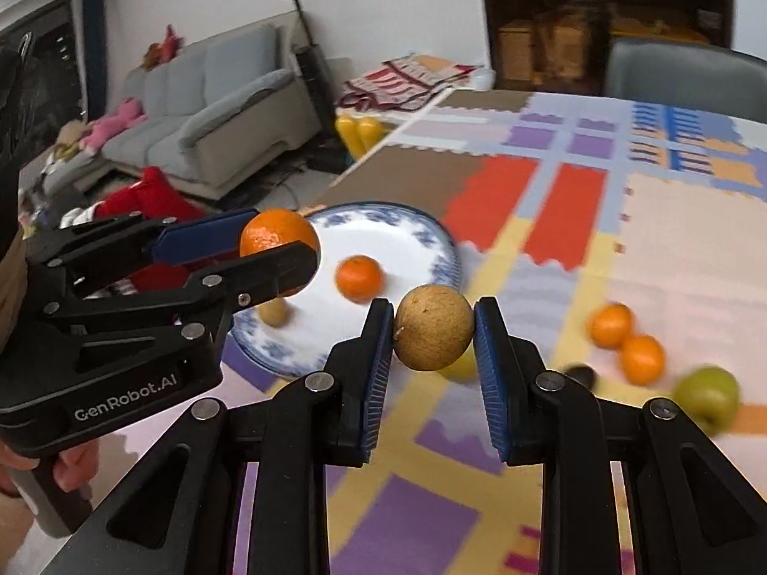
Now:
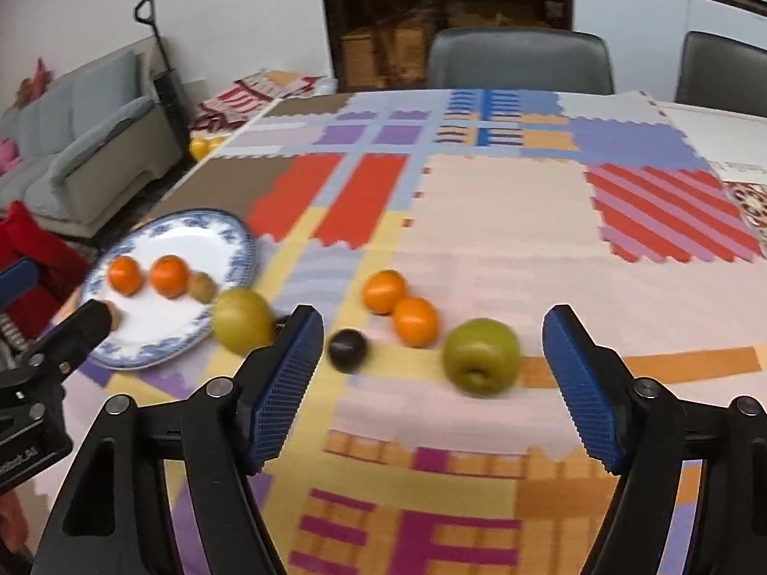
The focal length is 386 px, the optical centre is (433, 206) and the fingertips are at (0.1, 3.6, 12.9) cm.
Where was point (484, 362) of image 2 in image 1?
[715, 409]
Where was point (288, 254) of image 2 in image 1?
[496, 268]
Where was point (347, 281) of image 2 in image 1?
[565, 306]
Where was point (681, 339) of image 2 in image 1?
out of view
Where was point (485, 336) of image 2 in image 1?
[717, 383]
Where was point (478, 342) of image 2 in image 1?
[712, 389]
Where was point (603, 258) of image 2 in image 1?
out of view
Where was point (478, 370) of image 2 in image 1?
[706, 416]
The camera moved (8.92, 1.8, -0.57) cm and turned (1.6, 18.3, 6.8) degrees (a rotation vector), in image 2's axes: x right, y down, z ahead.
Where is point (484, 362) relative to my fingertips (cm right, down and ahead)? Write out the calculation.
Same point in image 1: (715, 409)
Lens distortion: too large to triangulate
Estimated depth: about 19.8 cm
Right of the camera: about 2.8 cm
Down from the camera: about 8.6 cm
Offset = (right, down, depth) - fingertips = (2.8, 8.6, 19.8) - (0.1, 3.6, 12.9) = (2.7, 5.0, 6.9) cm
Between the fingers? no
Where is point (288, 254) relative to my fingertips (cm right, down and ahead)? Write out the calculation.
Same point in image 1: (496, 268)
Lens distortion: too large to triangulate
Estimated depth: about 33.8 cm
Right of the camera: about -13.4 cm
Down from the camera: about 4.4 cm
Offset = (right, down, depth) - fingertips = (-13.4, 4.4, 33.8) - (0.1, 3.6, 12.9) = (-13.5, 0.8, 20.9) cm
Between the fingers? no
